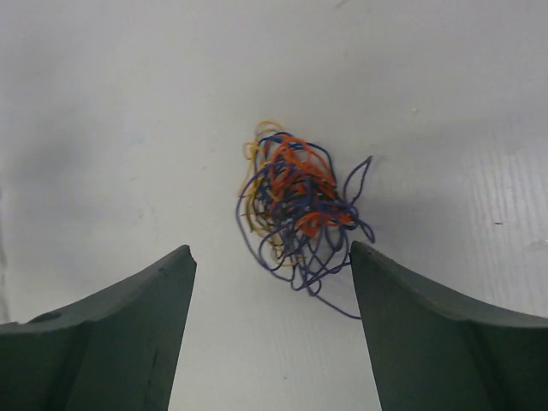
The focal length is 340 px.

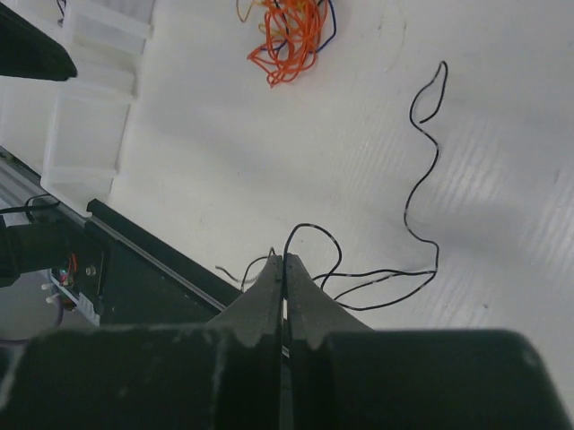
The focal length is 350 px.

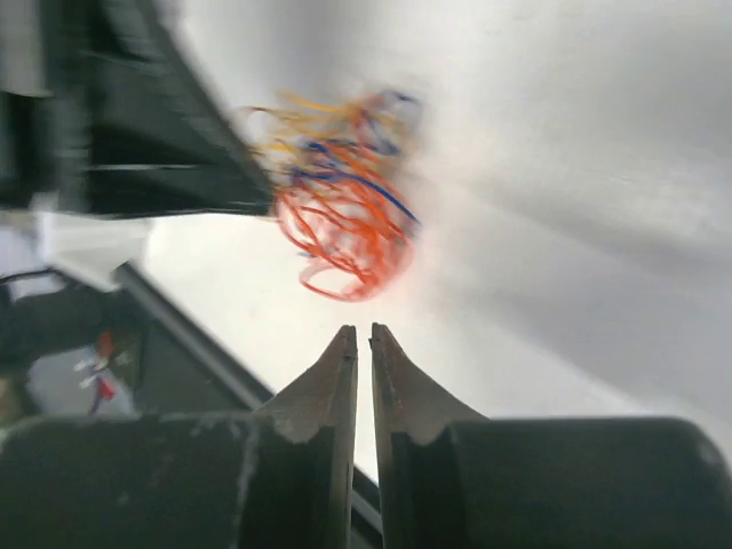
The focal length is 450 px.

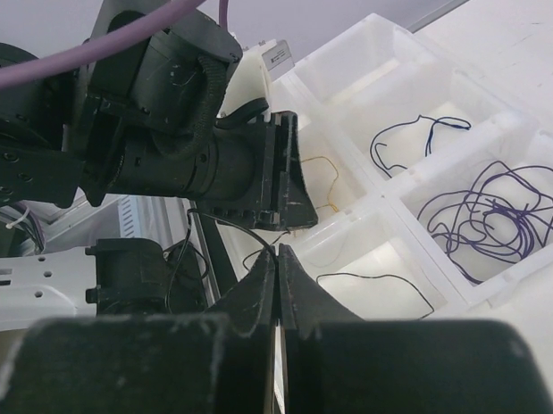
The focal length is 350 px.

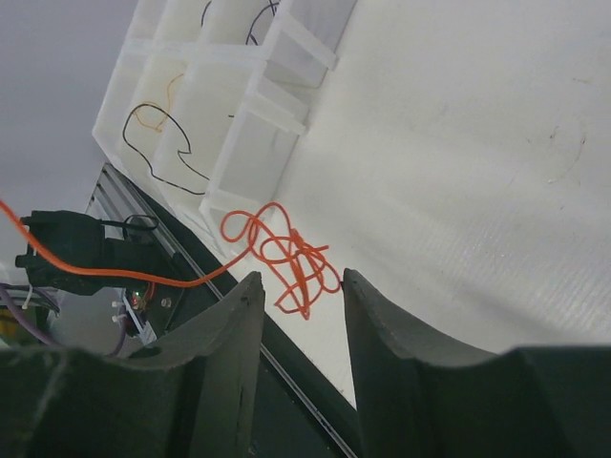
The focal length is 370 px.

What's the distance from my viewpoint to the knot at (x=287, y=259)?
Approximately 349mm

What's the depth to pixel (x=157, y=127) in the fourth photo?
Approximately 188mm

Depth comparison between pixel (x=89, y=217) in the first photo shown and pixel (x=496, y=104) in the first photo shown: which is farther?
Pixel (x=89, y=217) in the first photo shown

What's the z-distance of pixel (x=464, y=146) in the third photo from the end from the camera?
Approximately 184mm

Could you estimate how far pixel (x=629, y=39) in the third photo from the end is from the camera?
Approximately 142mm

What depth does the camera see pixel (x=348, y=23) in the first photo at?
Approximately 225mm

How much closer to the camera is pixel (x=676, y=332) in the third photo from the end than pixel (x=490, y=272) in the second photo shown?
63mm

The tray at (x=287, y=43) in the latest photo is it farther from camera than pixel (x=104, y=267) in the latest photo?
No

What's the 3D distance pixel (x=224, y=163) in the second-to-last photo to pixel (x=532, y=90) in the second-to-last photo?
Approximately 392mm

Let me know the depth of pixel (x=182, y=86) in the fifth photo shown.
Approximately 391mm

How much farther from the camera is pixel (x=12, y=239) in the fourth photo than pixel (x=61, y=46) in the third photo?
506mm

